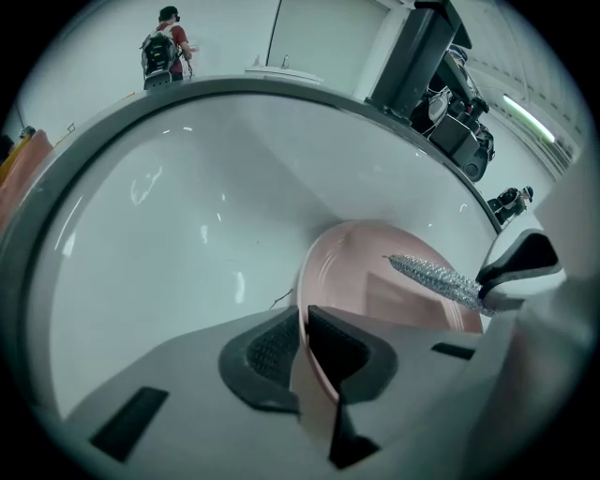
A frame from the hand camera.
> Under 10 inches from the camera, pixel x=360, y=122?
Yes.
